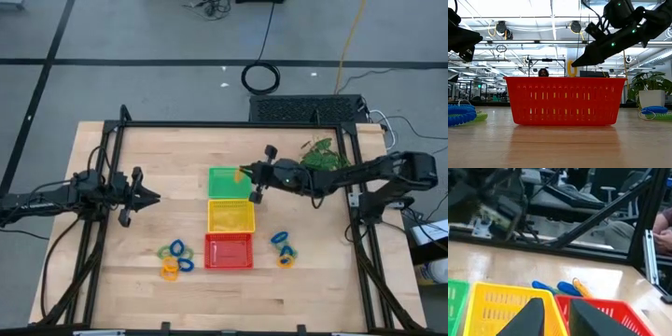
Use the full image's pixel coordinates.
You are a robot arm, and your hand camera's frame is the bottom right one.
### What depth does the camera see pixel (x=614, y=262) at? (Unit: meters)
Around 0.813 m.

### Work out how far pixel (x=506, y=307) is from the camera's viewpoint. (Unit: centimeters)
Around 41.4 cm.

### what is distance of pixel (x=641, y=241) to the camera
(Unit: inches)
Around 31.3 in.

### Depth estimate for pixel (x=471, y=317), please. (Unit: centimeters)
Around 34.5 cm.

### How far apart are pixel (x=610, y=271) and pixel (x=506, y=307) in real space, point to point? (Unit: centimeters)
Around 38.7 cm.

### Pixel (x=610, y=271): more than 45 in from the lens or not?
No.

